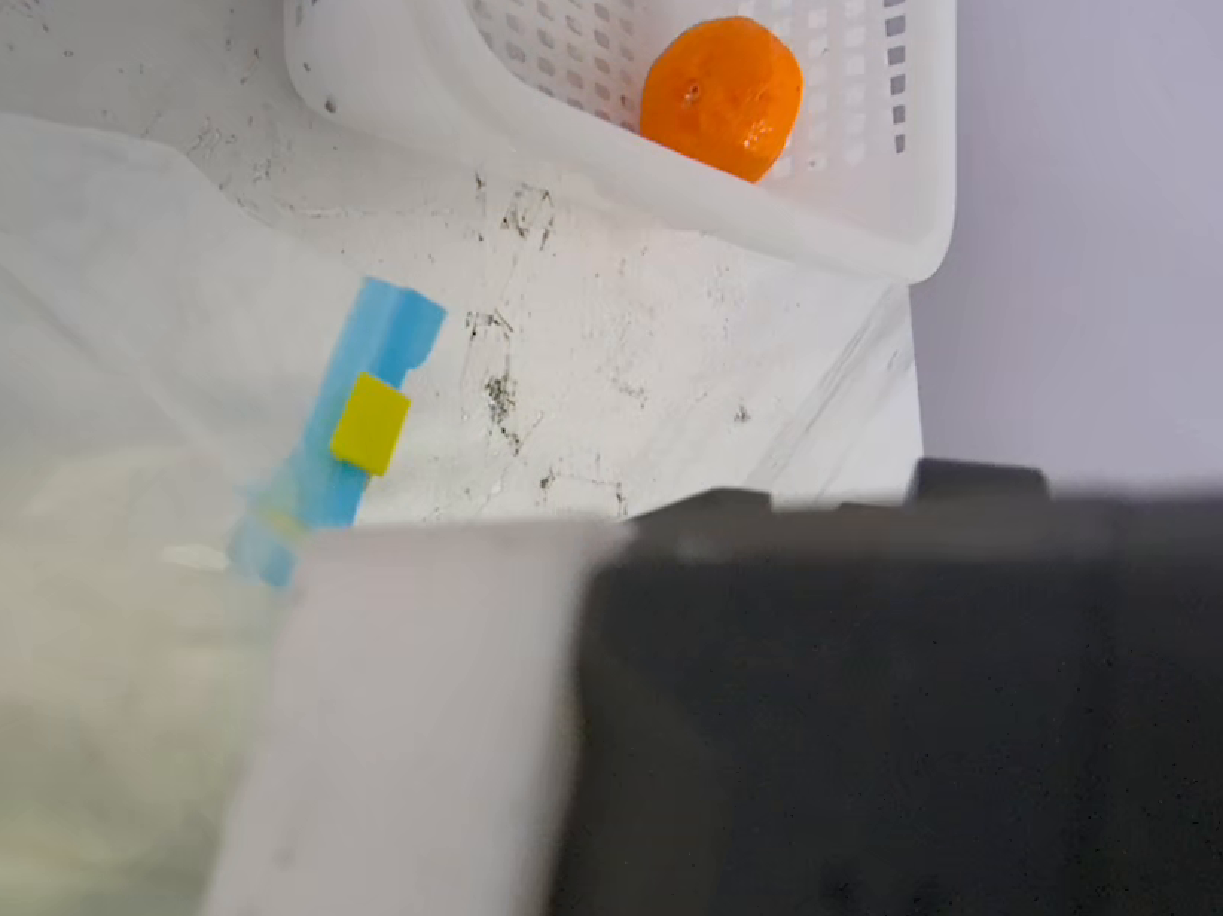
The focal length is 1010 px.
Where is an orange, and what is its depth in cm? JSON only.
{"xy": [722, 100], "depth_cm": 36.4}
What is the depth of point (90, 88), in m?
0.26
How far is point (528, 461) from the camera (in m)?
0.37
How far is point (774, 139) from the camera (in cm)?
37.2
